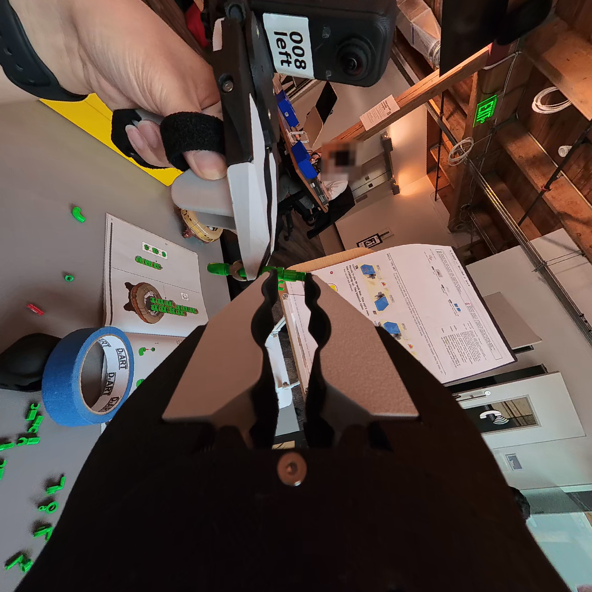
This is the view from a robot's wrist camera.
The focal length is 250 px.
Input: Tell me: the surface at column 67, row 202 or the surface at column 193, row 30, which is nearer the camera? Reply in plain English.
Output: Between the surface at column 67, row 202 and the surface at column 193, row 30, the one more in the foreground is the surface at column 67, row 202.
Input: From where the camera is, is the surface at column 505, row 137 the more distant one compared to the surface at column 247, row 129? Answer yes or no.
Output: yes
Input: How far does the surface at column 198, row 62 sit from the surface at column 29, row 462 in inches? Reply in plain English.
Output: The Euclidean distance from the surface at column 29, row 462 to the surface at column 198, row 62 measures 14.0 in.
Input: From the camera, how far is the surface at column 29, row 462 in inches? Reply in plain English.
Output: The estimated depth of the surface at column 29, row 462 from the camera is 8.9 in.
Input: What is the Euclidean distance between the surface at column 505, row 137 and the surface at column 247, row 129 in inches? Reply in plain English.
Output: The Euclidean distance from the surface at column 505, row 137 to the surface at column 247, row 129 measures 203.1 in.
